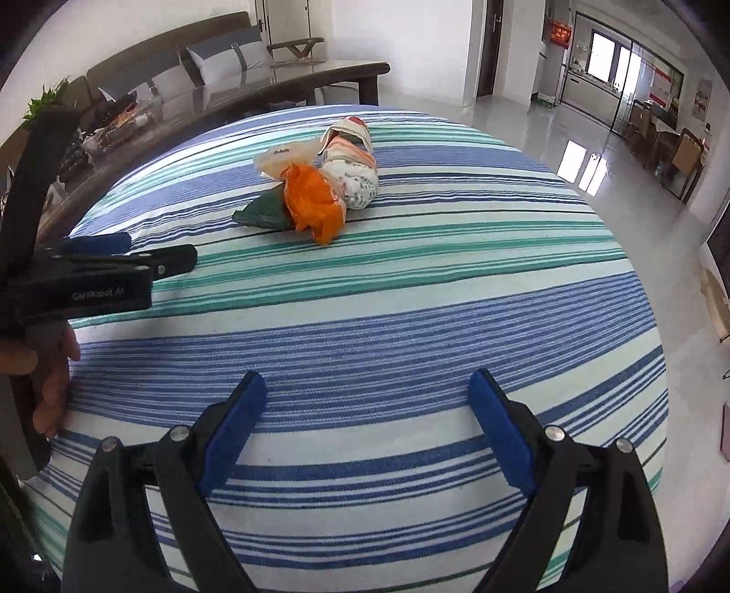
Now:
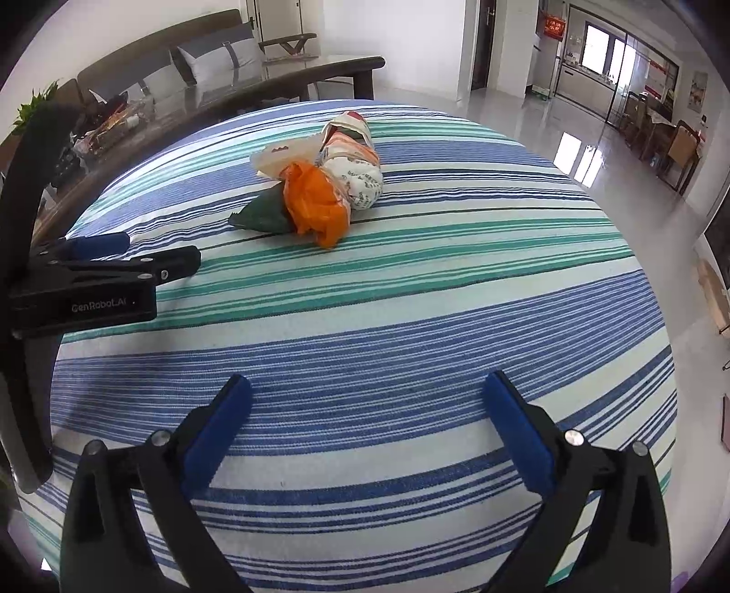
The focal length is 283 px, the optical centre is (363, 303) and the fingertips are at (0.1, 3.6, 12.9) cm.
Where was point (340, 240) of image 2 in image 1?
[335, 237]
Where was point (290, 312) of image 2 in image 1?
[285, 302]
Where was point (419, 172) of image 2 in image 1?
[414, 175]
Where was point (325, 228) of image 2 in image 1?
[321, 225]
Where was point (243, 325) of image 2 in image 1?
[241, 313]
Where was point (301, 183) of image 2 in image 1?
[299, 183]
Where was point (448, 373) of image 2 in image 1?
[431, 360]
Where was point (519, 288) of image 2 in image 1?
[507, 285]
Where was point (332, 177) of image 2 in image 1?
[329, 178]
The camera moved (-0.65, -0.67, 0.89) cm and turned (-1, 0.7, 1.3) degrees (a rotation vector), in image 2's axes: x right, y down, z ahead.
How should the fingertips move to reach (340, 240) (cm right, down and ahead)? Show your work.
Same point in image 1: (335, 237)
Lens distortion: small
Corrected for the turn = (335, 237) rotated by (1, -0.7, -1.3) degrees = (330, 232)
Parallax in x = 330 − 340 = -10 px
Pixels from centre = 330 − 363 = -33 px
Depth = (focal length × move right − pixels from centre × move ahead) / parallax = (283 × (-0.65) − (-33) × 0.89) / (-10) = (-183.95 − (-29.37)) / (-10) = -154.58 / (-10) = 15.5 cm
Right of the camera = (x − centre x) × depth / focal length = (340 − 363) × 15.5 / 283 = -1.3 cm
Down from the camera = (y − centre y) × depth / focal length = (240 − 303) × 15.5 / 283 = -3.5 cm
Offset = (right, down, depth) − fingertips = (-1.3, -3.5, 15.5) − (0.1, 3.6, 12.9) = (-1.4, -7.1, 2.6) cm
Between the fingers? no
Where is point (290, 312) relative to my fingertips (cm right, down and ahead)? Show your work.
Same point in image 1: (285, 302)
Lens distortion: small
Corrected for the turn = (285, 302) rotated by (1, -0.7, -1.3) degrees = (281, 299)
Parallax in y = 299 − 312 = -13 px
Pixels from centre = 299 − 303 = -4 px
Depth = (focal length × move down − pixels from centre × move ahead) / parallax = (283 × (-0.67) − (-4) × 0.89) / (-13) = (-189.61 − (-3.56)) / (-13) = -186.05 / (-13) = 14.3 cm
Right of the camera = (x − centre x) × depth / focal length = (290 − 363) × 14.3 / 283 = -3.7 cm
Down from the camera = (y − centre y) × depth / focal length = (312 − 303) × 14.3 / 283 = 0.5 cm
Offset = (right, down, depth) − fingertips = (-3.7, 0.5, 14.3) − (0.1, 3.6, 12.9) = (-3.8, -3.1, 1.4) cm
Between the fingers? no
